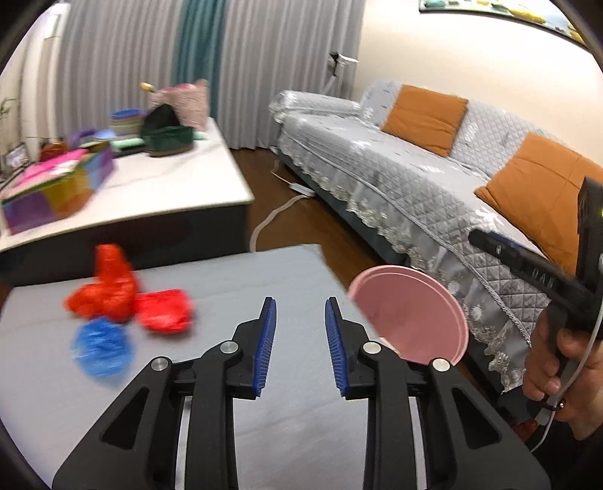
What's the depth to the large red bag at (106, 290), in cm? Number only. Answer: 21.3
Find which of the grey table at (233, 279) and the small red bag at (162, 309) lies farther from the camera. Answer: grey table
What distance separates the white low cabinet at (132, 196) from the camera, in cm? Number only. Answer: 30.4
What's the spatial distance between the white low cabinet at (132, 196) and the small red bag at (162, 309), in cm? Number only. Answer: 20.7
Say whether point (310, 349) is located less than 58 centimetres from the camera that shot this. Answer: Yes.
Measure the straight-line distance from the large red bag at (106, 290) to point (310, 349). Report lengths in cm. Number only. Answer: 27.2
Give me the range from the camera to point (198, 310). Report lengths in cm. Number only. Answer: 28.0
